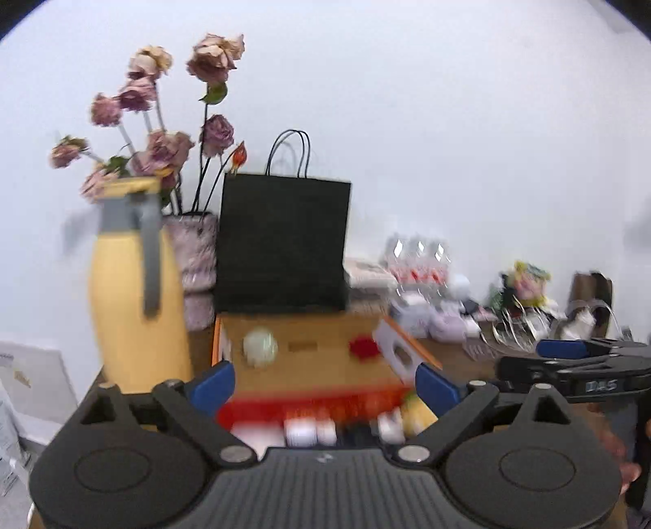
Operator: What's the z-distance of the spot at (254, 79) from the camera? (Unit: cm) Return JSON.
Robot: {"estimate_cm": 53.1}
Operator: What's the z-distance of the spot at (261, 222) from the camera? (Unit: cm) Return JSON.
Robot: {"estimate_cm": 55.6}
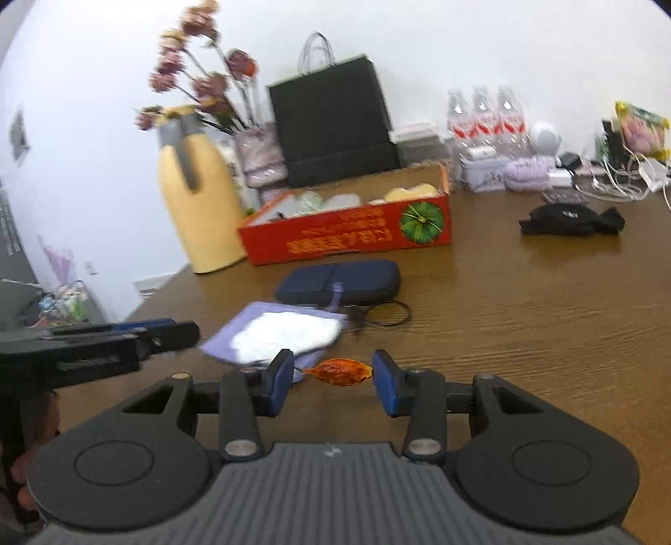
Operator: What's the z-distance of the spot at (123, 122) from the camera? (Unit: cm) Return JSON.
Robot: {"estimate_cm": 84.1}
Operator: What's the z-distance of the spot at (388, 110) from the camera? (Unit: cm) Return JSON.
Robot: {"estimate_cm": 65.8}
